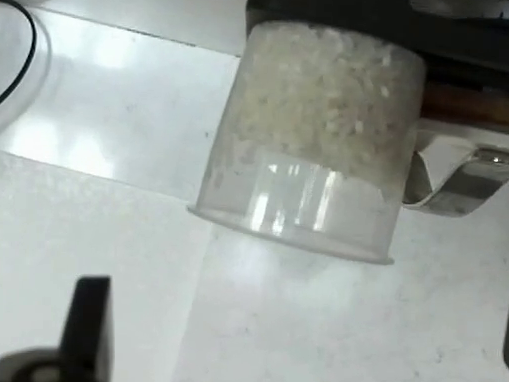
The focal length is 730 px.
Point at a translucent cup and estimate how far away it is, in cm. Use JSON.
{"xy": [316, 138], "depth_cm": 21.0}
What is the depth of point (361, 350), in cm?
73.7
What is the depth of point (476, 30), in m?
0.21
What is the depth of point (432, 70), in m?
0.23
